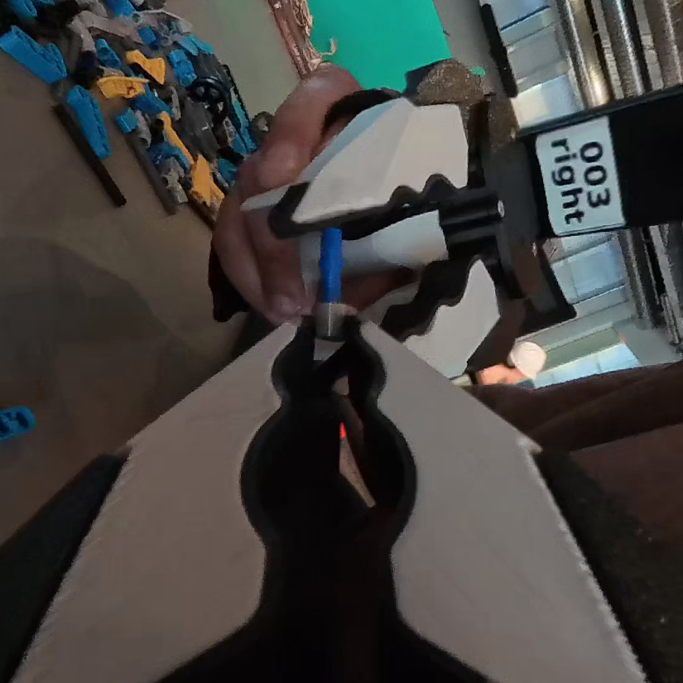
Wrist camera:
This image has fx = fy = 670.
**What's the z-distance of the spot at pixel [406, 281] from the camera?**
Somewhere near 244 millimeters.

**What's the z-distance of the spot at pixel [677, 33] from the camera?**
Somewhere near 4832 millimeters.

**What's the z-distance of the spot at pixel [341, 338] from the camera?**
Somewhere near 135 millimeters.

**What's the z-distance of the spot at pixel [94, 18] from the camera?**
Somewhere near 355 millimeters.

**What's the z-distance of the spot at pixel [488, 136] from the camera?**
Somewhere near 227 millimeters.

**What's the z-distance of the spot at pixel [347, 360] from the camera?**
Somewhere near 133 millimeters.

